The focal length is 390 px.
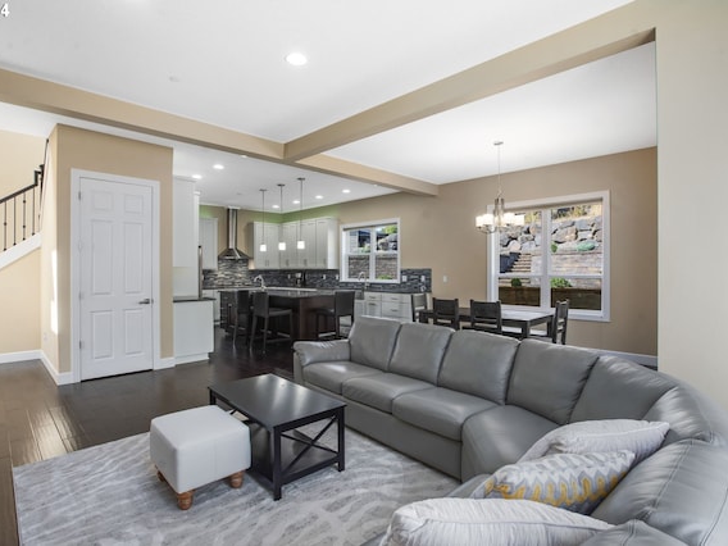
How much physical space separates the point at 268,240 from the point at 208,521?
8.44 meters

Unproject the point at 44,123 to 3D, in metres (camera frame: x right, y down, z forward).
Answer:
(-3.49, -1.63, 4.22)

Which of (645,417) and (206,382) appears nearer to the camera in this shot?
(645,417)

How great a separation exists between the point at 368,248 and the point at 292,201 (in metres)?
2.03

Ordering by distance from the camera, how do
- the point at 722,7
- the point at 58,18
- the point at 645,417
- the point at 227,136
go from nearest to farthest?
the point at 645,417, the point at 722,7, the point at 58,18, the point at 227,136

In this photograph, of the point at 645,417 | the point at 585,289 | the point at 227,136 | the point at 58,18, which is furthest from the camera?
the point at 585,289

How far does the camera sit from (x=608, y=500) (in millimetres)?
1006

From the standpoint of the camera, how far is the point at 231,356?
570cm

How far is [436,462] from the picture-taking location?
2.46 meters

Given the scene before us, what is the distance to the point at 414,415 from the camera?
255 cm

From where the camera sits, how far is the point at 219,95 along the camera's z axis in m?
3.61

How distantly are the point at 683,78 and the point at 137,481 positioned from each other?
3.92 m

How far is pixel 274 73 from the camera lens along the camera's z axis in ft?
10.6

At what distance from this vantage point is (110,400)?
3.81 metres

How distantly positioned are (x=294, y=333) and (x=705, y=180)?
19.2 feet

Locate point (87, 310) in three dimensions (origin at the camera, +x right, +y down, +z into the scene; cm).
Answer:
(-314, 43, 440)

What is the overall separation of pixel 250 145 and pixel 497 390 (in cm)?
378

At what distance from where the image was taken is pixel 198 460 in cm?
209

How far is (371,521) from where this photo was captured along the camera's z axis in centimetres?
203

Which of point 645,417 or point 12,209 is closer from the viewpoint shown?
point 645,417

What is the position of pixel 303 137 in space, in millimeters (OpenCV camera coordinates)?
(-736, -1630, 4690)

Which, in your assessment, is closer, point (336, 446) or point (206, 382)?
point (336, 446)

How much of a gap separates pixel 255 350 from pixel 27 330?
9.96 feet
